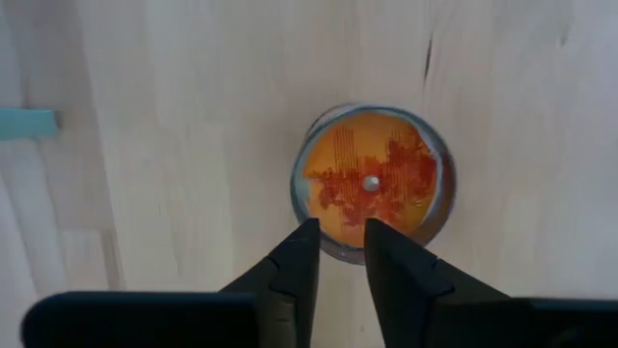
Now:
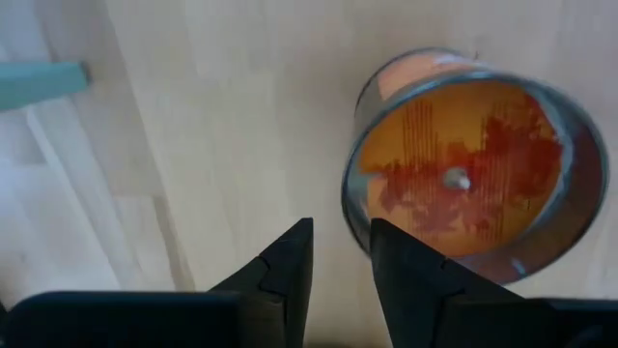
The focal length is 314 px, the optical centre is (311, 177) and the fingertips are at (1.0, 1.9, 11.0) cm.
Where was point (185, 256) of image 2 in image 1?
[125, 283]
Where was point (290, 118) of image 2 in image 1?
[235, 159]
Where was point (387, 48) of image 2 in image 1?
[313, 108]
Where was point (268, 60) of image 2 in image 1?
[221, 114]
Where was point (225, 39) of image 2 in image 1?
[186, 97]
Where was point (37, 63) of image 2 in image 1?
[8, 108]
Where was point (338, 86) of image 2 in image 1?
[275, 134]
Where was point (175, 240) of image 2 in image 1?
[118, 270]
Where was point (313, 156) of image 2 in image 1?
[253, 189]
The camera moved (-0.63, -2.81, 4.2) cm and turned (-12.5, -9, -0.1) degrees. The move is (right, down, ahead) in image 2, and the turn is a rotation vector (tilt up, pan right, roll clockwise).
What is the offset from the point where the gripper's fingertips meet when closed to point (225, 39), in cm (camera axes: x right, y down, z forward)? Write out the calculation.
In image 1: (186, 97)
Lens distortion: small, but the parallax is too slight for a reliable depth
Depth by eye ≈ 17.5 cm
Right of the camera ≈ -4.9 cm
Down from the camera ≈ -7.8 cm
From the fingertips = (right, down, depth) − fingertips = (-4.9, -7.8, 17.5) − (1.0, 1.9, 11.0) = (-5.9, -9.7, 6.5) cm
Would closing now pinch that exact spot? no
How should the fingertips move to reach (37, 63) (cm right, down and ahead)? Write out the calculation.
In image 1: (8, 108)
Lens distortion: small
With the camera's turn undone = (8, 108) rotated by (12.5, 9, 0.1) degrees = (75, 45)
Shift in x = 75 − 37 = 38 px
Pixels from centre = 75 − 311 = -236 px
Depth = (focal length × move right − pixels from centre × move ahead) / shift = (314 × (-0.63) − (-236) × 4.2) / 38 = (-197.82 − (-991.2)) / 38 = 793.38 / 38 = 20.9 cm
Right of the camera ≈ -18.6 cm
Down from the camera ≈ -7.7 cm
From the fingertips = (right, down, depth) − fingertips = (-18.6, -7.7, 20.9) − (1.0, 1.9, 11.0) = (-19.6, -9.6, 9.9) cm
Would closing now pinch that exact spot? no
